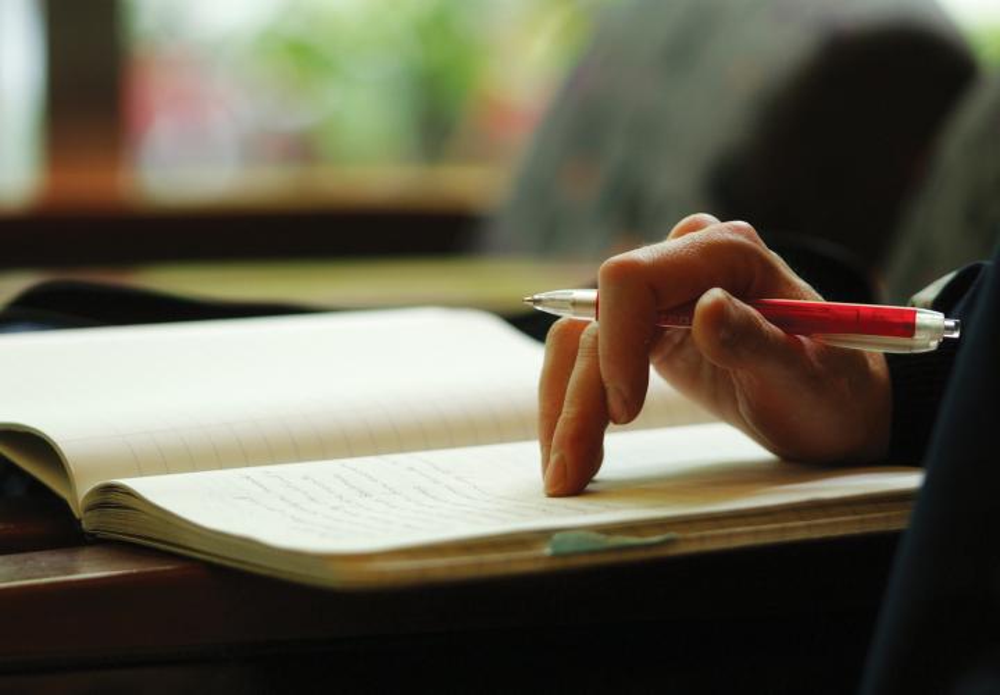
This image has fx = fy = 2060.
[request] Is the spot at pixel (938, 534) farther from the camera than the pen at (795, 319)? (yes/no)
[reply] no
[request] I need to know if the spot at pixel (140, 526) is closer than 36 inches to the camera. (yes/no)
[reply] yes
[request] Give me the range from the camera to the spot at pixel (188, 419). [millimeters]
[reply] 711 millimeters
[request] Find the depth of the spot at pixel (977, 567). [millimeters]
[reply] 523 millimeters
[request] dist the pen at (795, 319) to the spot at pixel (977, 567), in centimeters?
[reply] 15.3 centimeters
